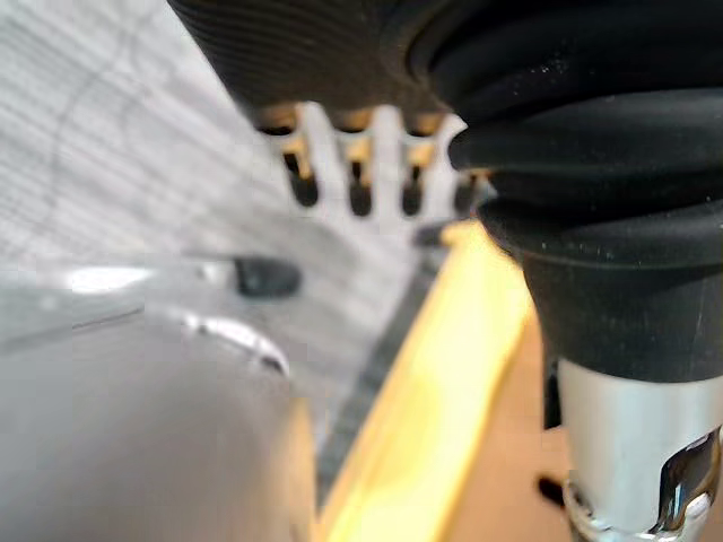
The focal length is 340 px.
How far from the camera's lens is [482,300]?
20.57 inches

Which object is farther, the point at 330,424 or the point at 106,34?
the point at 330,424

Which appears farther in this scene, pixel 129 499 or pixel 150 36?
pixel 150 36

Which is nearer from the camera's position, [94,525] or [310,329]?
[94,525]

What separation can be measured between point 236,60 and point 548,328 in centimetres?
9.6

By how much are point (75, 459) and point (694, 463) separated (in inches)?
6.81

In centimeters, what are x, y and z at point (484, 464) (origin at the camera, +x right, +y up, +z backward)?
(15.8, -25.9, -48.3)

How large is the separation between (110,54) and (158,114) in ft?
0.300

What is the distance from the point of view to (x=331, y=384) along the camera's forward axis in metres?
0.635

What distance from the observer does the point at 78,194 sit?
1.501ft

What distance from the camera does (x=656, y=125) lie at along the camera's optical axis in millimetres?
47

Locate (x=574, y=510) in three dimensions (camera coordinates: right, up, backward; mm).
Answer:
(58, -67, -99)

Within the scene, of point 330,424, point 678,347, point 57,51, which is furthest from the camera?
point 330,424

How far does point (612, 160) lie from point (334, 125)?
0.300ft

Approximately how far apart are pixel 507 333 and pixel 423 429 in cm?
20.0

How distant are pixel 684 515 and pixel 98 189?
620 millimetres

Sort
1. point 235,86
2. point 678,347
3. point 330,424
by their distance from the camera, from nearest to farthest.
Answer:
point 678,347, point 235,86, point 330,424

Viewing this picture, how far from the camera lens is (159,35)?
1.630 feet

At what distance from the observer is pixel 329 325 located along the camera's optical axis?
2.064ft

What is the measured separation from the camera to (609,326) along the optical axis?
68mm

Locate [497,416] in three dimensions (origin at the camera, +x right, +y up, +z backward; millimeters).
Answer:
(185, -200, -505)

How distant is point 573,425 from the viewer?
87mm

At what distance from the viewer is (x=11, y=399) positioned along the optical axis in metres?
0.136
